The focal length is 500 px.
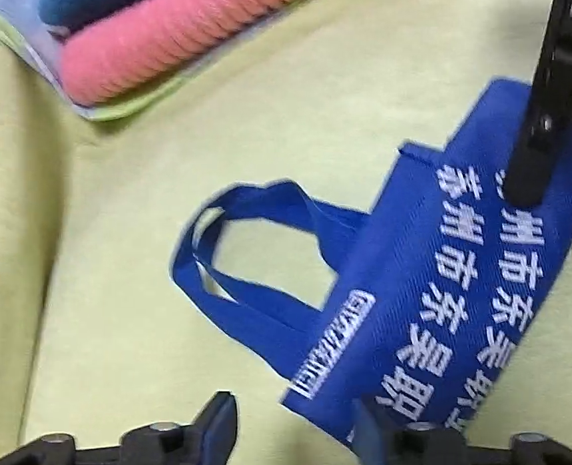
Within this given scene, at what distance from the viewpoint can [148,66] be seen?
532mm

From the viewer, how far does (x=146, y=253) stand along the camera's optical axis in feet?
1.292

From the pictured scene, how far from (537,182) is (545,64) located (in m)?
0.052

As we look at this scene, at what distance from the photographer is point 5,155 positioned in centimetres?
48.2

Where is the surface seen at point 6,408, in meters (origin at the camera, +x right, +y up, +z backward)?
(-0.265, -0.155, -0.401)

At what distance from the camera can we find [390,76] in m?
0.323

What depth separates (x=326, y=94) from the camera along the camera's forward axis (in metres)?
0.354

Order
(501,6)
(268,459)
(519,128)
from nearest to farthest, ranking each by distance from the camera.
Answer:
(519,128), (268,459), (501,6)

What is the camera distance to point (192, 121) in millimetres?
477

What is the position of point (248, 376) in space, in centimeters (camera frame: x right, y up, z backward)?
(-2.1, -7.7, -26.4)

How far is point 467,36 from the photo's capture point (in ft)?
0.995

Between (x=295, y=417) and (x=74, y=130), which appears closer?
(x=295, y=417)

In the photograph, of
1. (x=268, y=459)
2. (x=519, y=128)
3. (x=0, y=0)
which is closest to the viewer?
(x=519, y=128)

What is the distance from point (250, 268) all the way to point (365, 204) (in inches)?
3.14

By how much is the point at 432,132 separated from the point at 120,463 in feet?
0.793

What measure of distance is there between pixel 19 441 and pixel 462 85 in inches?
18.50

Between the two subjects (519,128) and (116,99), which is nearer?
(519,128)

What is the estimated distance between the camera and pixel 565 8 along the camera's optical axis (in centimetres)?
12.9

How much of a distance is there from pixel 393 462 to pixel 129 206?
406 mm

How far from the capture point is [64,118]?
580 millimetres

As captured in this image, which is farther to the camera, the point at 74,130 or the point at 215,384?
the point at 74,130

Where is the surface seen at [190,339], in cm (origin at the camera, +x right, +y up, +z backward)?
(-6.0, -6.6, -30.9)

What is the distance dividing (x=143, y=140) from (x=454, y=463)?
0.512 meters
